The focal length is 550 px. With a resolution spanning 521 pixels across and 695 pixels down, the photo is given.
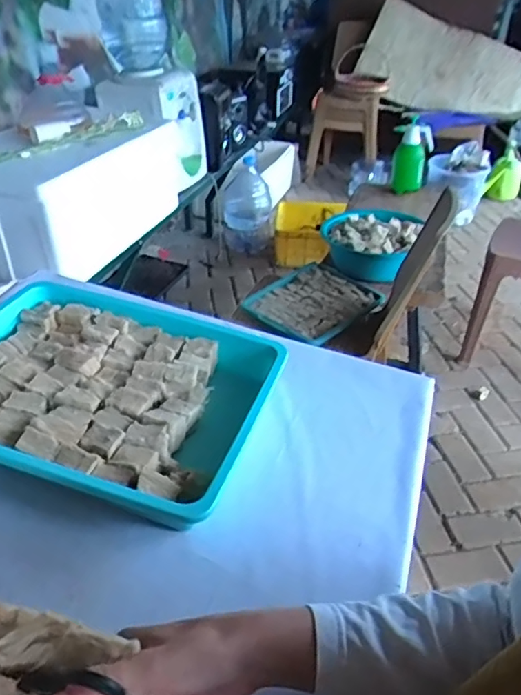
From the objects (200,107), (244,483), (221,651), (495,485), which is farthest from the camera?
(200,107)

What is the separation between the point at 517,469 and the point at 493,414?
0.235 meters

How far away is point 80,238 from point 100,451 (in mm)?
2166

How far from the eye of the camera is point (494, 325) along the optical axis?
216.7 cm

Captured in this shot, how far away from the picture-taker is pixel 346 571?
0.471 metres

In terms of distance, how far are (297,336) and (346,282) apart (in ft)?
1.010

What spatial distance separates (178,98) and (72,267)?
96.0 cm

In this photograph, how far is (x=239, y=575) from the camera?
0.463 m

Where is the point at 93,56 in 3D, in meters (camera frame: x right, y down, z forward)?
(-0.697, -1.212, 2.292)

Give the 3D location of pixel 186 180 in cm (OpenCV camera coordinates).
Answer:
(-29.7, -66.9, 220.0)

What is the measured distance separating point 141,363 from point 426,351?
1.602 m

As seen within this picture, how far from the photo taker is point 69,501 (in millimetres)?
496

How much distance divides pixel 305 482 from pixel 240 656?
0.219 metres

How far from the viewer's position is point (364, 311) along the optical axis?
1.467 m

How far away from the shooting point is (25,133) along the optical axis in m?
1.584

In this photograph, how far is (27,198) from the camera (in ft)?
4.522

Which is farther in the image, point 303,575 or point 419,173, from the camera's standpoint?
point 419,173

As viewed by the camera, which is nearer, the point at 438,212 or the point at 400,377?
the point at 400,377

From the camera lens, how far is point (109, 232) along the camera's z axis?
2453mm

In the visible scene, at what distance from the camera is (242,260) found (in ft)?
8.506

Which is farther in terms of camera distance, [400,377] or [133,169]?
[133,169]

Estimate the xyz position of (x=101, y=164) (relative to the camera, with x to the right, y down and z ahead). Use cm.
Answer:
(-62.6, -72.1, 216.6)

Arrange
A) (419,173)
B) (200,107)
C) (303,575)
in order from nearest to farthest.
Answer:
(303,575), (200,107), (419,173)
